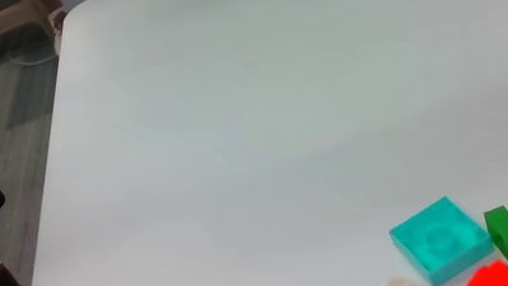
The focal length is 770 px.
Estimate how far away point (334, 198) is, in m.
0.392
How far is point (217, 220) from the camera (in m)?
0.410
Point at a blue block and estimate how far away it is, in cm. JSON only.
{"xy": [440, 240], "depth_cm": 33.4}
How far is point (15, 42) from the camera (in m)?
2.405
